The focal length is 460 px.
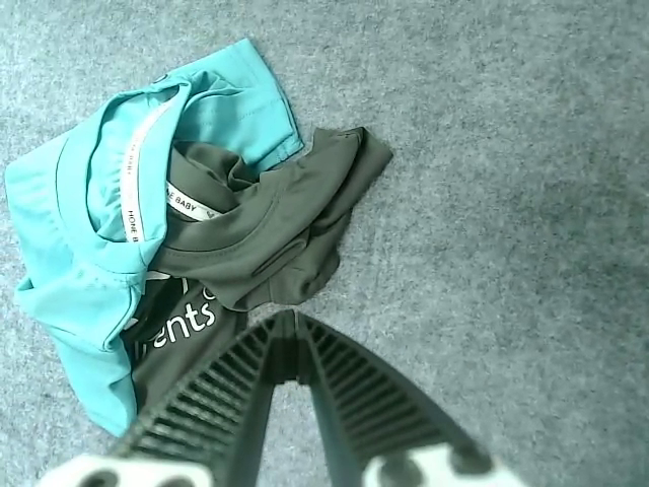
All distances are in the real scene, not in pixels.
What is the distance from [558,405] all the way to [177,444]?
0.235m

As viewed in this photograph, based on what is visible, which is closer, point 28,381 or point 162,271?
point 162,271

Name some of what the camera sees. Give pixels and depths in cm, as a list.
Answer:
- teal shirt (92, 203): 26.6 cm
- dark grey shirt (275, 233): 27.1 cm

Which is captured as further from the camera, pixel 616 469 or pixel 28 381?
pixel 28 381

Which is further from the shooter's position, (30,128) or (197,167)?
(30,128)

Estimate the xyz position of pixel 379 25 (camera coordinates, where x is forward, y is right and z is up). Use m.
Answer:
(0.307, 0.038, 0.146)

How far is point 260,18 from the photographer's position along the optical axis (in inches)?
13.11

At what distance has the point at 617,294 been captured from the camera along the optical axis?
0.253m

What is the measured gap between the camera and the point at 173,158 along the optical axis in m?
0.266

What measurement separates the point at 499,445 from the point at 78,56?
41.6 cm

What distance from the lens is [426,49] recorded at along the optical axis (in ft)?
0.973

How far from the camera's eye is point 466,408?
0.263 metres

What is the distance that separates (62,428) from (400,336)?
0.255 metres

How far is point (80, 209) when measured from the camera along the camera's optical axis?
26.8 cm

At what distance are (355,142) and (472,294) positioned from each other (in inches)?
4.52

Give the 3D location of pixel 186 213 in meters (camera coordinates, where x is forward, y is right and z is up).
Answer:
(0.263, -0.079, 0.018)

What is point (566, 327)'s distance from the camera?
0.257 m

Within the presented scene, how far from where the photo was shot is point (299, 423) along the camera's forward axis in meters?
0.289
